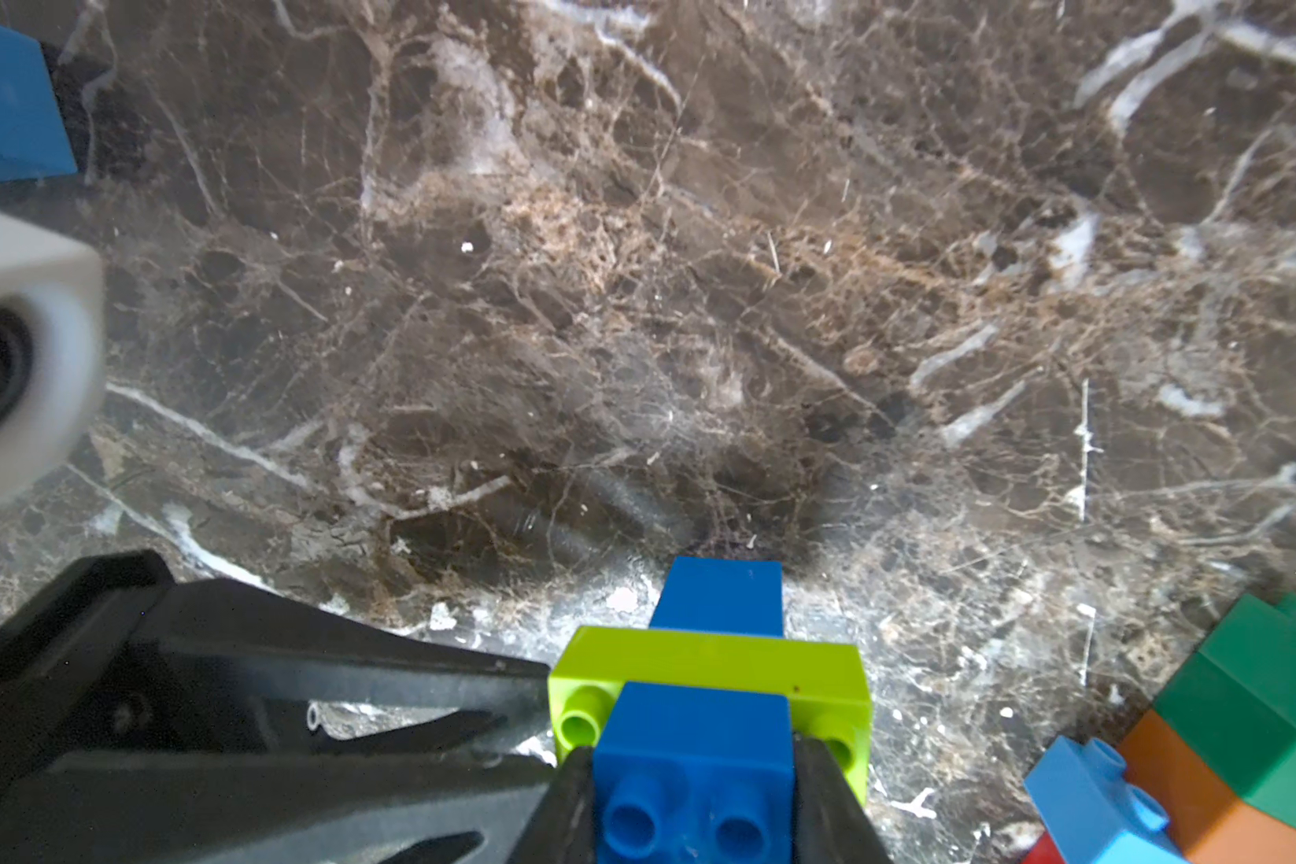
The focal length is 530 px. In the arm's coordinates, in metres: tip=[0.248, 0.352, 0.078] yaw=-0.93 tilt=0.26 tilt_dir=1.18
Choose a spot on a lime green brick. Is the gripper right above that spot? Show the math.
Lime green brick: at (817, 673)
Spot straight below the gripper: (700, 771)
Error right in the image ≈ 0.022 m
Error up in the image ≈ 0.009 m
Image right, in the arm's axes = (cos(yaw), sin(yaw)) = (cos(-0.93), sin(-0.93)) = (0.598, -0.802)
Image up, in the arm's axes = (-sin(yaw), cos(yaw)) = (0.802, 0.598)
Move = error right × image right + error up × image up = 0.022 × (0.598, -0.802) + 0.009 × (0.802, 0.598) = (0.020, -0.012) m
Goal = tip + move = (0.248, 0.352) + (0.020, -0.012) = (0.268, 0.340) m
Length of the move = √(0.020² + (-0.012)²) = 0.023 m
Lined up (within 0.02 m)? 0.023 ≥ 0.02, so no
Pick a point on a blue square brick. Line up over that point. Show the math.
Blue square brick: at (696, 749)
Spot straight below the gripper: (700, 771)
Error right in the image ≈ 0.000 m
Error up in the image ≈ 0.010 m
Image right, in the arm's axes = (cos(yaw), sin(yaw)) = (cos(-0.93), sin(-0.93)) = (0.598, -0.802)
Image up, in the arm's axes = (-sin(yaw), cos(yaw)) = (0.802, 0.598)
Move = error right × image right + error up × image up = 0.000 × (0.598, -0.802) + 0.010 × (0.802, 0.598) = (0.008, 0.006) m
Goal = tip + move = (0.248, 0.352) + (0.008, 0.006) = (0.256, 0.358) m
Length of the move = √(0.008² + 0.006²) = 0.010 m
Lined up before moving (within 0.02 m)? 0.010 < 0.02, so yes
